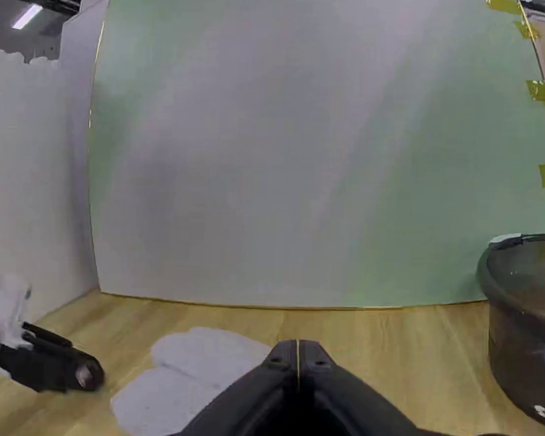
In this photo, of pixel (211, 32) and pixel (345, 4), the one closer to the camera is pixel (345, 4).
The distance from the camera to pixel (186, 128) is 59cm.
From the viewpoint of this photo, pixel (260, 182) is 55cm away.
The camera is separated from pixel (276, 198) by 54cm.
Pixel (327, 75) appears at a camera distance of 50cm.
The camera is separated from pixel (231, 108) by 56cm.
